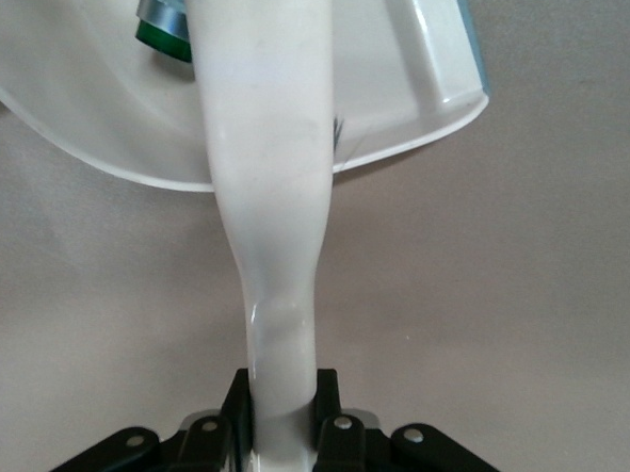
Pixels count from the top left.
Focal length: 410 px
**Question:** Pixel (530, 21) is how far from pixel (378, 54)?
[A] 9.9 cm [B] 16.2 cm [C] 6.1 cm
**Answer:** [C]

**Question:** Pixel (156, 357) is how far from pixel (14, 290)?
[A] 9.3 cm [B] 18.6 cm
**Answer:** [A]

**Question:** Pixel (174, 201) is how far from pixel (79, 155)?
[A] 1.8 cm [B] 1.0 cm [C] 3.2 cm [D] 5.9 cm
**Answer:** [D]

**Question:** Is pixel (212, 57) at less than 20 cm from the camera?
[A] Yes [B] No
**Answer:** [A]

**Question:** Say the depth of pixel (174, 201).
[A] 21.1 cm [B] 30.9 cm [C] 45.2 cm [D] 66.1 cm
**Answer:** [A]

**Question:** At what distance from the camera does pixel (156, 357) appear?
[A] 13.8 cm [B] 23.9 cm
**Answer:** [B]

